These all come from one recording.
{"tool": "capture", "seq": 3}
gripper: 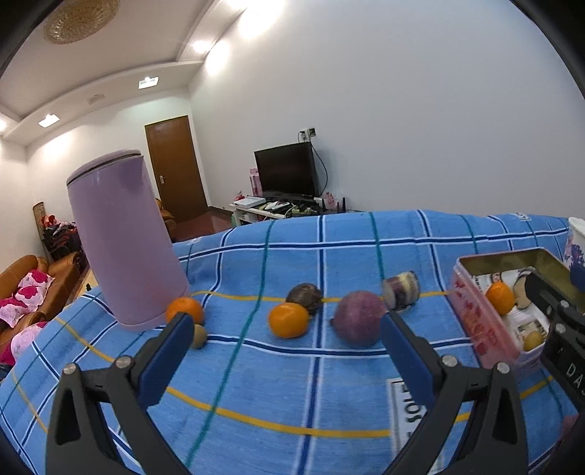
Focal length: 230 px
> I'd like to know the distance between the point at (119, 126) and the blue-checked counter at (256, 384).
185.6 inches
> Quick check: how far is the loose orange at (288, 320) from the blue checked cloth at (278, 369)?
1.9 inches
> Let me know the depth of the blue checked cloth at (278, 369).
7.1 inches
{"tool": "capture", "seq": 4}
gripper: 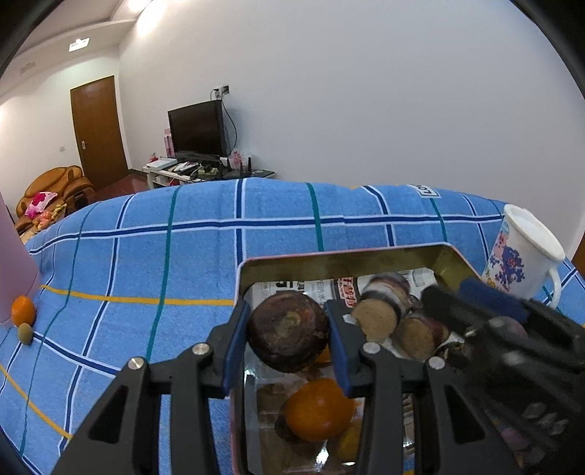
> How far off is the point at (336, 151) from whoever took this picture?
45.6 inches
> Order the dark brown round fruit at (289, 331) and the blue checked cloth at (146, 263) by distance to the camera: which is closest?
the dark brown round fruit
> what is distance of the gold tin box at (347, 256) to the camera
7.1 inches
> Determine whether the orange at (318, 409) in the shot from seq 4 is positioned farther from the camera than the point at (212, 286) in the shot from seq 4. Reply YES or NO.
NO
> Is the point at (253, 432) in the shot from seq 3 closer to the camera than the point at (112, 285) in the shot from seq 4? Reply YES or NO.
YES
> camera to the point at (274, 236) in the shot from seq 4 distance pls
8.6 inches
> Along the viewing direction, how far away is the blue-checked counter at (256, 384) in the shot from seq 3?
6.6 inches
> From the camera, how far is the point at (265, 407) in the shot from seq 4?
4.6 inches
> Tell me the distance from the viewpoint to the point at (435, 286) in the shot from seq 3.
9.3 inches
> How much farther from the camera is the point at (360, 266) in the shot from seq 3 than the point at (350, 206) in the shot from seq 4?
2.0 inches
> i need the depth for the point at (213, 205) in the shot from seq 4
9.0 inches
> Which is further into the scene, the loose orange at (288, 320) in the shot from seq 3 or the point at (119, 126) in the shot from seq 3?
the point at (119, 126) in the shot from seq 3
